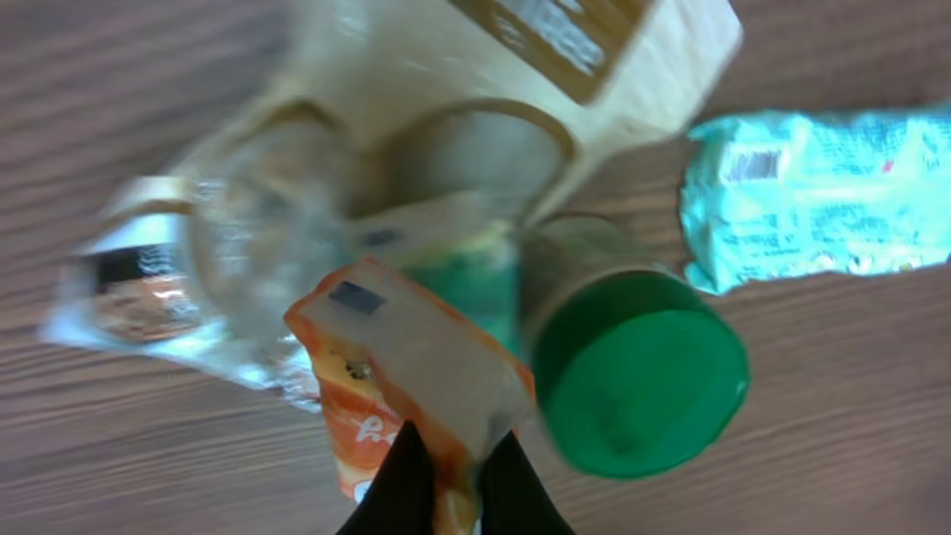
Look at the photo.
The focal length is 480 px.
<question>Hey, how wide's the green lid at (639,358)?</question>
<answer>6.1 cm.</answer>
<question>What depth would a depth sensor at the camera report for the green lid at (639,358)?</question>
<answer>14.0 cm.</answer>
